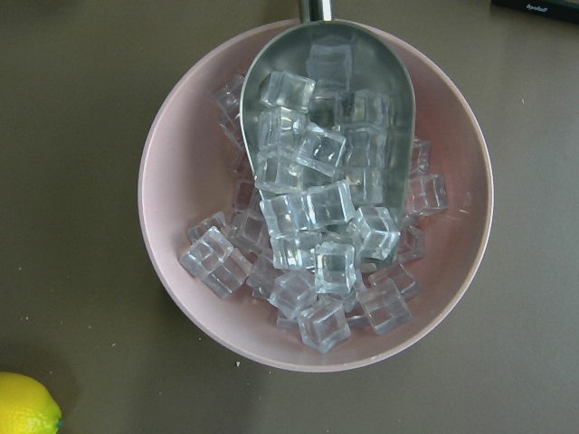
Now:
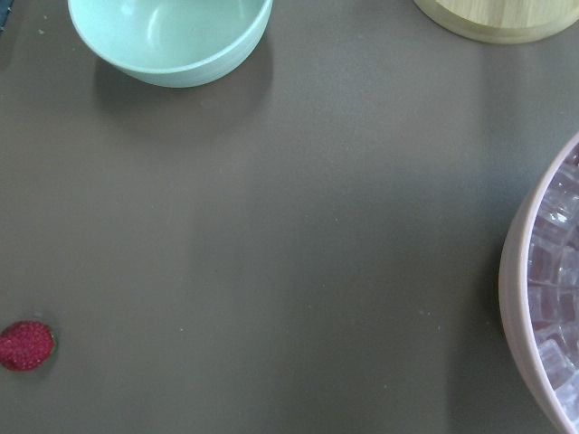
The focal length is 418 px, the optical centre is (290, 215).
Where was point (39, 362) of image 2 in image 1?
out of view
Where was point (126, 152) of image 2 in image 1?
out of view
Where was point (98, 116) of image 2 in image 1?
out of view
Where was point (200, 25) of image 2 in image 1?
out of view
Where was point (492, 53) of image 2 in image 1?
out of view
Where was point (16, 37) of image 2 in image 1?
out of view
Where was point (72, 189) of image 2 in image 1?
out of view
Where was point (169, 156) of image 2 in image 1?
out of view
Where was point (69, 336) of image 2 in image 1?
out of view
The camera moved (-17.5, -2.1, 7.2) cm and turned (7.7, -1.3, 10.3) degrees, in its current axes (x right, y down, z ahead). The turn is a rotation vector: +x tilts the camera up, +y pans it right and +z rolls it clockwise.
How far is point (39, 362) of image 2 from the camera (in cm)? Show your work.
Same point in image 1: out of view, so can't triangulate
Depth ≈ 26.4 cm
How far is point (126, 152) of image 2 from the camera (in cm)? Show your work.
Same point in image 1: out of view, so can't triangulate
Depth ≈ 30.3 cm
